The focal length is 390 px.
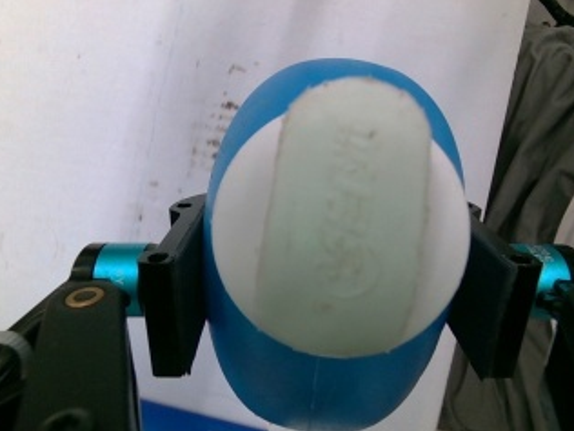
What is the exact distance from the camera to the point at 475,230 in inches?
3.50

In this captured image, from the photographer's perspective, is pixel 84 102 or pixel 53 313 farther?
pixel 84 102

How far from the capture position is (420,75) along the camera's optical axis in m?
0.353

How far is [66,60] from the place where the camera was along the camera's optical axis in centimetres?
34.4

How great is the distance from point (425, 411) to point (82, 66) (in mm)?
432

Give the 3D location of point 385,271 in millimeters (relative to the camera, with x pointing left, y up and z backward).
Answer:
(-17, -9, -66)

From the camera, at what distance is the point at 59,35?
34.4 cm

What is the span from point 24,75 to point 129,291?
360mm

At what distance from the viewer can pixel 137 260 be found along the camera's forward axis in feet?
0.248

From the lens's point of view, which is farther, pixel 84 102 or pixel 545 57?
pixel 545 57

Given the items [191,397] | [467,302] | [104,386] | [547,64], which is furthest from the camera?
[547,64]

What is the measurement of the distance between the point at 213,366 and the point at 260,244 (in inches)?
12.15

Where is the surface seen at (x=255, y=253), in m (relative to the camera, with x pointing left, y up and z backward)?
(0.006, -0.007, -0.070)

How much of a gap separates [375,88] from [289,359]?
0.182ft

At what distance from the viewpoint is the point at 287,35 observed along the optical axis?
350 mm

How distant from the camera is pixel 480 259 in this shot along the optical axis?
8.5 cm

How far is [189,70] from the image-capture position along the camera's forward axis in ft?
1.139

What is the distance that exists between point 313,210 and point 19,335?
5.6cm

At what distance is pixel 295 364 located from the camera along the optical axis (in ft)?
0.269

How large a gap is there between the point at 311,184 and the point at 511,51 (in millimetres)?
384

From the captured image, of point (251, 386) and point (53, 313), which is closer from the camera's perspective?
point (53, 313)

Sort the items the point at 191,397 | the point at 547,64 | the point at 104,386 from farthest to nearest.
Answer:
1. the point at 547,64
2. the point at 191,397
3. the point at 104,386

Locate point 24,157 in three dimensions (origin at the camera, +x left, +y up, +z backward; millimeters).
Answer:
(231, 51, -342)
